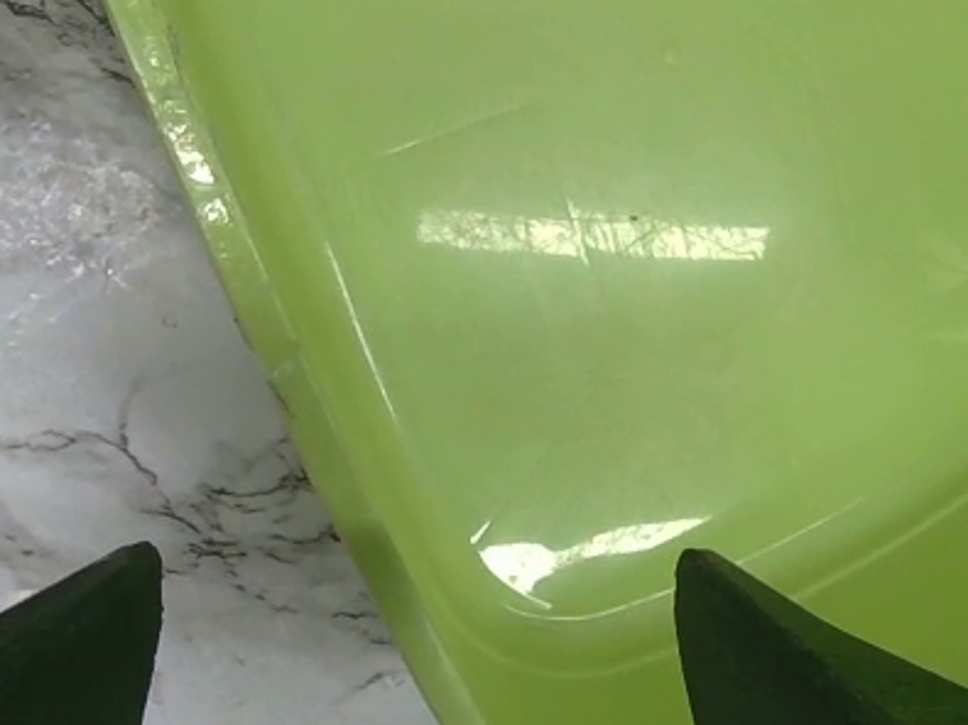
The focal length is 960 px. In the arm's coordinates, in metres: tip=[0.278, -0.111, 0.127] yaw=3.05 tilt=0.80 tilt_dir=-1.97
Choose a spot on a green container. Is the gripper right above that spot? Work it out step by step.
Green container: at (748, 204)
Spot straight below the gripper: (367, 526)
Error right in the image ≈ 0.132 m
Error up in the image ≈ 0.074 m
Image right, in the arm's axes = (cos(yaw), sin(yaw)) = (cos(3.05), sin(3.05)) = (-0.996, 0.091)
Image up, in the arm's axes = (-sin(yaw), cos(yaw)) = (-0.091, -0.996)
Move = error right * image right + error up * image up = 0.132 * (-0.996, 0.091) + 0.074 * (-0.091, -0.996) = (-0.138, -0.062) m
Target = tip + move = (0.278, -0.111) + (-0.138, -0.062) = (0.140, -0.173) m
Distance to move = sqrt((-0.138)^2 + (-0.062)^2) = 0.151 m
Lined up (within 0.02 m)? 0.151 >= 0.02, so no
